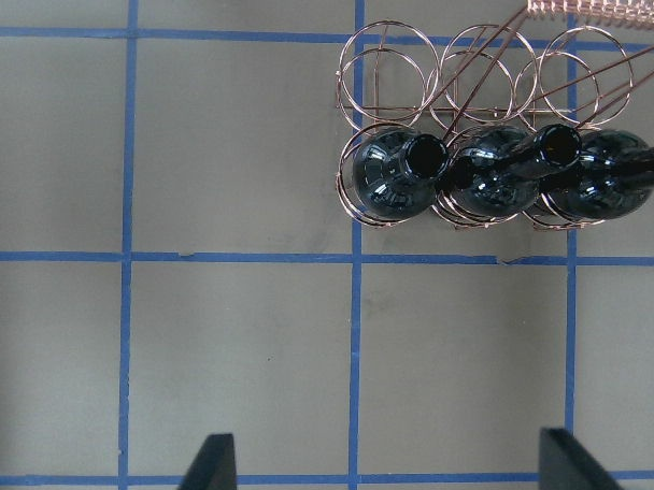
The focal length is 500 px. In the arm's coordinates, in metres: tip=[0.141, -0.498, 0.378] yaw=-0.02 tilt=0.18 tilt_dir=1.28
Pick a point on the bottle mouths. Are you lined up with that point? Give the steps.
Bottle mouths: pixel (426, 159)
Spot straight below the gripper: (343, 332)
Offset right in the picture ≈ 0.043 m
Offset up in the picture ≈ 0.122 m
Picture right, in the arm's axes = (cos(yaw), sin(yaw)) = (cos(-0.02), sin(-0.02)) = (1.000, -0.020)
Picture up, in the arm's axes = (-sin(yaw), cos(yaw)) = (0.020, 1.000)
Move = offset right × picture right + offset up × picture up = 0.043 × (1.000, -0.020) + 0.122 × (0.020, 1.000) = (0.045, 0.121) m
New position = tip + move = (0.141, -0.498) + (0.045, 0.121) = (0.186, -0.377) m
Distance to move = √(0.045² + 0.121²) = 0.129 m
Lined up (within 0.02 m)? 0.129 ≥ 0.02, so no
